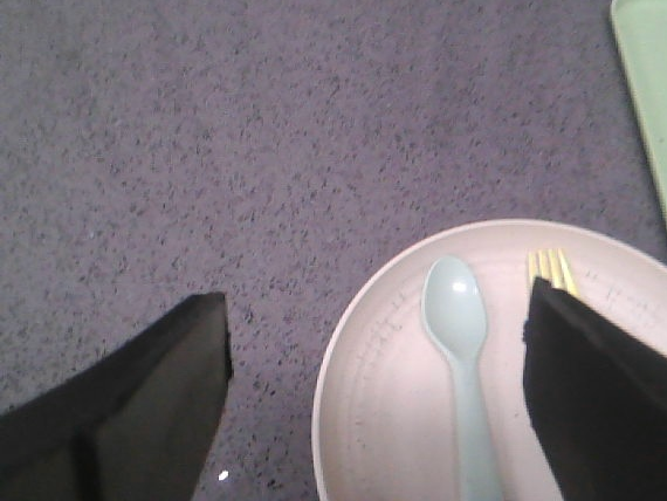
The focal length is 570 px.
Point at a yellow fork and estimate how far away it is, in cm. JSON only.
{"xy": [554, 268], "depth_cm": 30.4}
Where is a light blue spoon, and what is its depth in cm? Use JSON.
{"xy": [462, 337], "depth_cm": 28.6}
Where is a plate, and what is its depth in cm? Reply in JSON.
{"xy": [398, 406], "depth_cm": 27.4}
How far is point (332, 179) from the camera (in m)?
0.350
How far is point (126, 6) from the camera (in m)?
0.453
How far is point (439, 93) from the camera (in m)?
0.391
